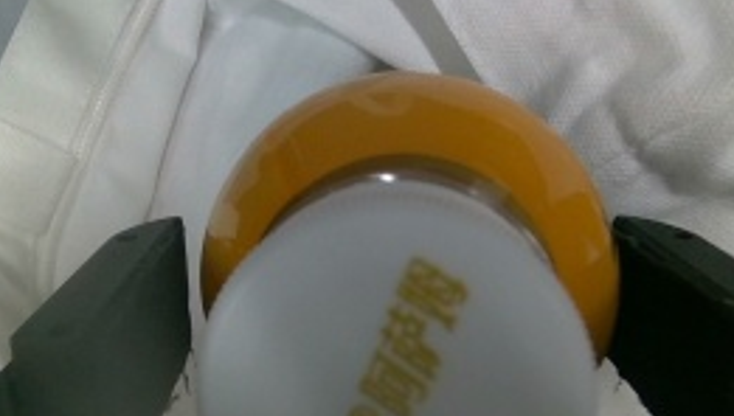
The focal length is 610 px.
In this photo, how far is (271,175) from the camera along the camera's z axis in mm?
72

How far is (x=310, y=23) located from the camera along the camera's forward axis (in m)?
0.149

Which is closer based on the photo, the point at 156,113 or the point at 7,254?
the point at 7,254

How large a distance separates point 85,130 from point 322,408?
14.9cm

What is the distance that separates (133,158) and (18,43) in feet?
0.136

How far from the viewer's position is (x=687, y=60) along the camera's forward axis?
0.098 metres

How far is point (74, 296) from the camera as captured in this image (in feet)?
0.244

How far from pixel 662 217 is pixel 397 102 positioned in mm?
64

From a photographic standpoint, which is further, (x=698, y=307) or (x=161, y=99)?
(x=161, y=99)

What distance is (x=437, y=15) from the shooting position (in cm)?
13.2

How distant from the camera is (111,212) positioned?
0.167m

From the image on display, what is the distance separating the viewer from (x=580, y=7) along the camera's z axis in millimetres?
108

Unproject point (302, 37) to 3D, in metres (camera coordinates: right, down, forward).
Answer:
(-0.016, -0.042, 0.151)

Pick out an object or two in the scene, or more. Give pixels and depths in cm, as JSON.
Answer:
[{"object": "bottle", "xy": [409, 133], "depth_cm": 7.2}]

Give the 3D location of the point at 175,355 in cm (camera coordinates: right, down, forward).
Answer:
(-2.8, 2.2, 8.8)

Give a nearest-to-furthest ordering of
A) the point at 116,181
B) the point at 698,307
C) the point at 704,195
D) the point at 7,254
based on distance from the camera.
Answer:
1. the point at 698,307
2. the point at 704,195
3. the point at 7,254
4. the point at 116,181

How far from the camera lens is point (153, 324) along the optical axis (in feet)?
0.268

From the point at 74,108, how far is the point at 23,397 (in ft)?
0.399
